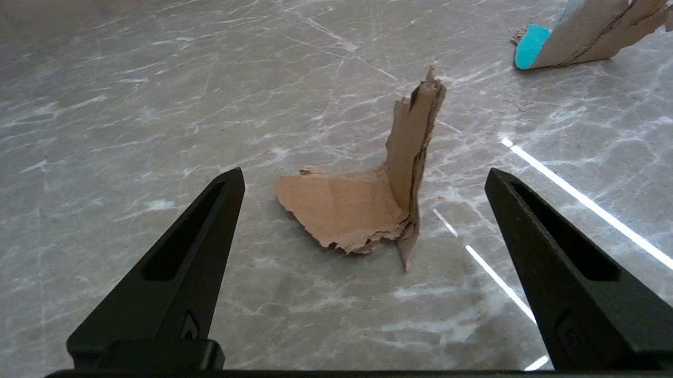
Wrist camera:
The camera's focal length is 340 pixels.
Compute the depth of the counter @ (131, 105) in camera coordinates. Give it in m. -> 0.247
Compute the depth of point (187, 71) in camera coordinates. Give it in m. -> 0.272
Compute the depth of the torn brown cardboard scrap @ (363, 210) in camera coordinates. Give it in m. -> 0.158
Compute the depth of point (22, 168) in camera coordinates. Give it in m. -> 0.213
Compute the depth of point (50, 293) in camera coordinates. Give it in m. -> 0.155
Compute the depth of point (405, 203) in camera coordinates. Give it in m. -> 0.150
